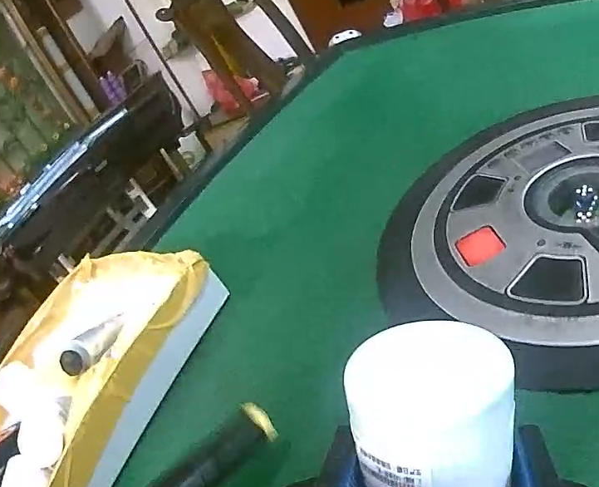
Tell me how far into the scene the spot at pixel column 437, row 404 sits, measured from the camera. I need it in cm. The depth is 8 cm.
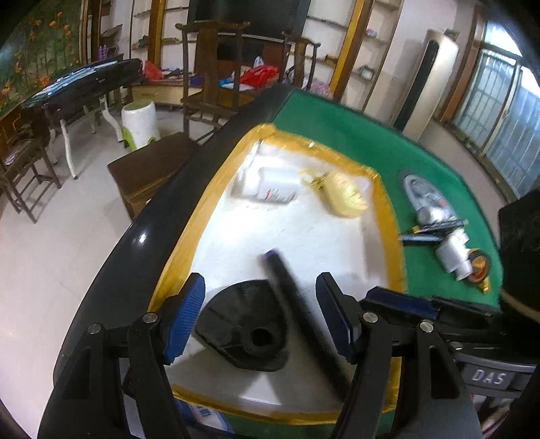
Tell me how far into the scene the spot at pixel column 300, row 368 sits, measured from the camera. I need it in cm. The depth is 12 cm.
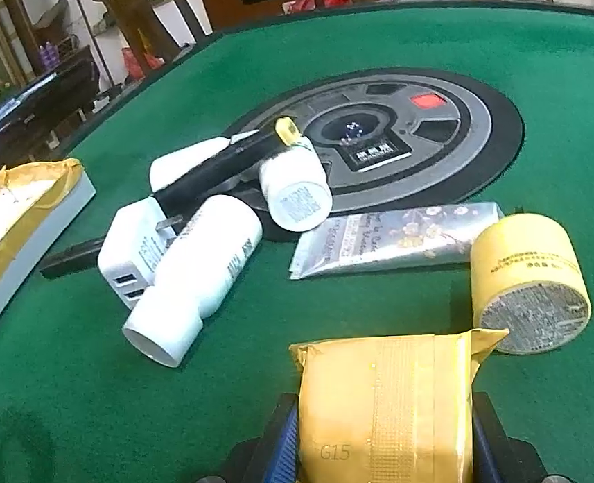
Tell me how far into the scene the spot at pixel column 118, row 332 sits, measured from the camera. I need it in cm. The depth is 22 cm.
